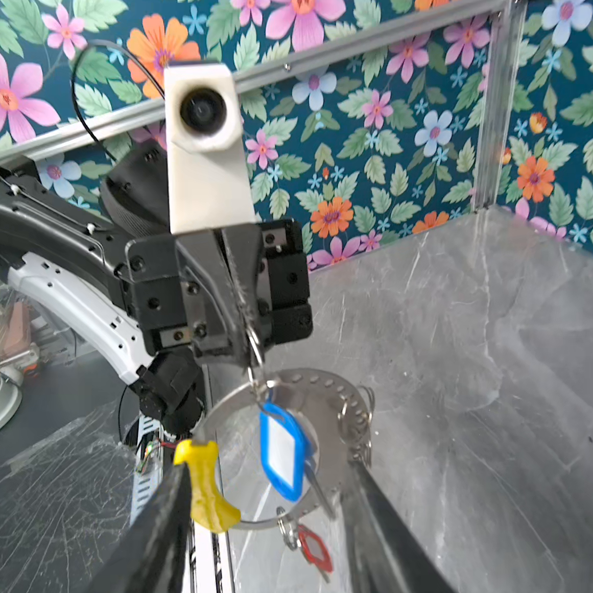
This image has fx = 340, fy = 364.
Q1. Would sliding the red tag at pixel <314, 548> a little leftward in the image bring it nearer to the yellow sleeve at pixel <207, 484>? Format: JSON
A1. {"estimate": "yes"}

Q2. Scanning the photo from left to right, which object comes up first: the red tag at pixel <314, 548> or the yellow sleeve at pixel <207, 484>? Format: JSON
A2. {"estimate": "the yellow sleeve"}

Q3. Which statement about distance from the camera is true: the yellow sleeve at pixel <207, 484> is nearer or the red tag at pixel <314, 548> is nearer? Format: JSON
A3. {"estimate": "the red tag is nearer"}

